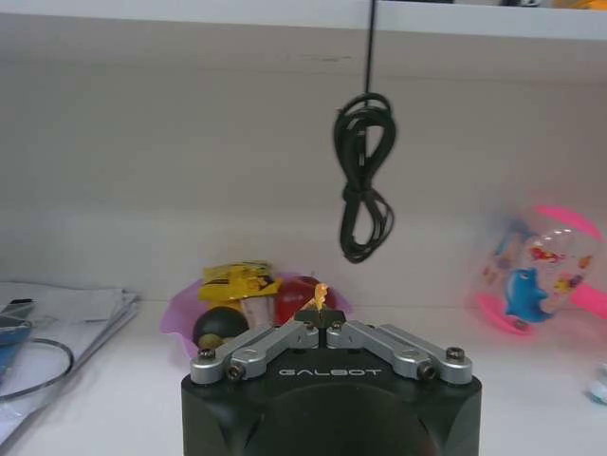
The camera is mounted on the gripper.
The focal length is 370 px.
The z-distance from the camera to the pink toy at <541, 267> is 45.0cm.
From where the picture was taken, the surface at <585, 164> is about 50.2cm away.
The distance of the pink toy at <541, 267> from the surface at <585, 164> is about 17.4cm.
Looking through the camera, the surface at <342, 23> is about 24.1cm away.
